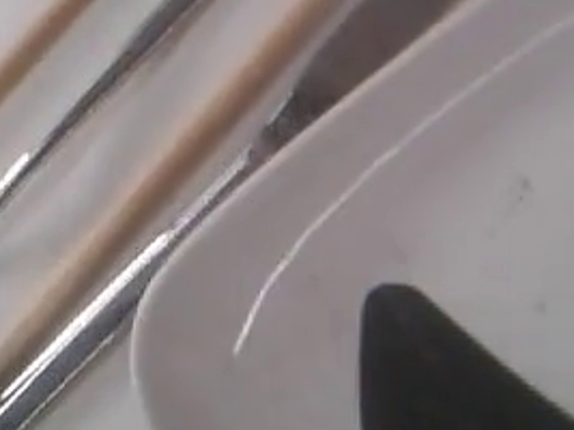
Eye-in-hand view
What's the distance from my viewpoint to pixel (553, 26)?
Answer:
29.2 centimeters
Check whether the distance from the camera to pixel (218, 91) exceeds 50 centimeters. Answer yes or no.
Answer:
no
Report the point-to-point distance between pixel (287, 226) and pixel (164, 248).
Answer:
3.4 centimeters
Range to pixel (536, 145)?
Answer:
28.7 centimeters
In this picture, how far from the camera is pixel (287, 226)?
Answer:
28.6 centimeters
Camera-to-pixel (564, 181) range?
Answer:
28.6 centimeters
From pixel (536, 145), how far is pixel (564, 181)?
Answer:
1.1 centimeters
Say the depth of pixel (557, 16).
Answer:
29.4 centimeters
